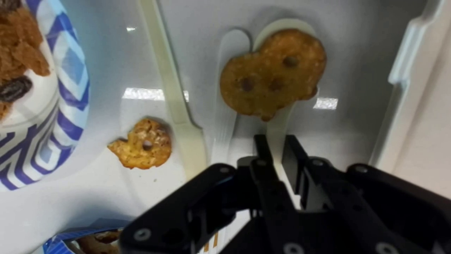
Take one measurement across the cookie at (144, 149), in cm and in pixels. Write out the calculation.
Physical size: about 2.9 cm
Opposite edges: (130, 131), (157, 166)
Size in the image = sqrt((157 - 130)^2 + (166 - 131)^2) = 44 px
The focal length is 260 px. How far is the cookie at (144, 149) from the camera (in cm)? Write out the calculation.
Distance from the camera = focal length * physical size / size in the image = 260 * 2.9 / 44 = 17.1 cm
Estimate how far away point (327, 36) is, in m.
0.146
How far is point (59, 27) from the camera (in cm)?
10.7
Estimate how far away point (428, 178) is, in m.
0.187
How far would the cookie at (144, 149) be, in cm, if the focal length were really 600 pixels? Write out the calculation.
Distance from the camera = focal length * physical size / size in the image = 600 * 2.9 / 44 = 39.5 cm
